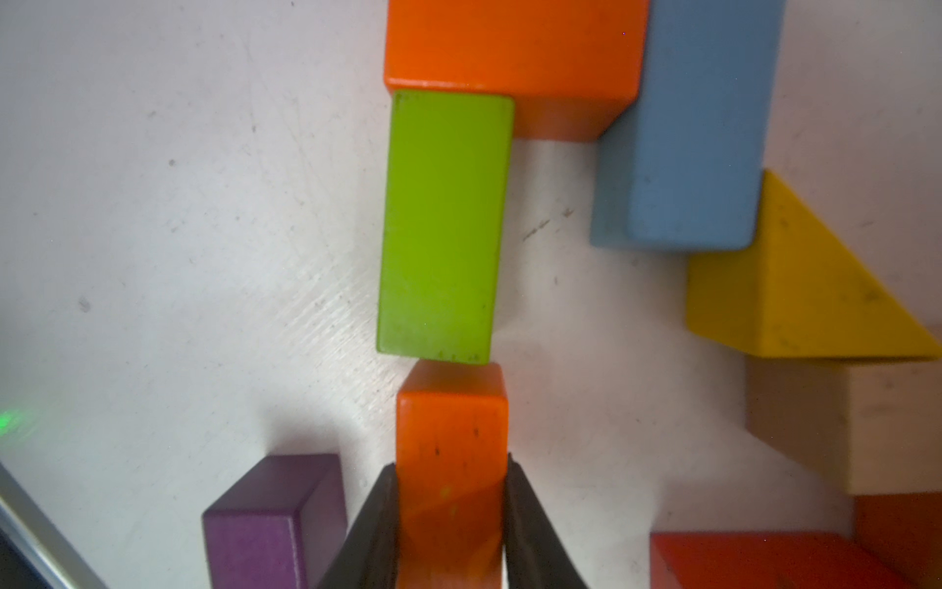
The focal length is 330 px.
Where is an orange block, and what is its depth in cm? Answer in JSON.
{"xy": [554, 54], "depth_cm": 7.8}
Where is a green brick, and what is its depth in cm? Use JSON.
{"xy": [449, 136], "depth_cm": 8.2}
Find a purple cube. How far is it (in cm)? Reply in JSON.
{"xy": [276, 522], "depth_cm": 9.7}
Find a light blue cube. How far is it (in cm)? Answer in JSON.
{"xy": [678, 178], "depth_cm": 7.9}
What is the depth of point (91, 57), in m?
0.114
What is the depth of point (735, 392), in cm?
11.0
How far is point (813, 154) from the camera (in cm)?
10.2
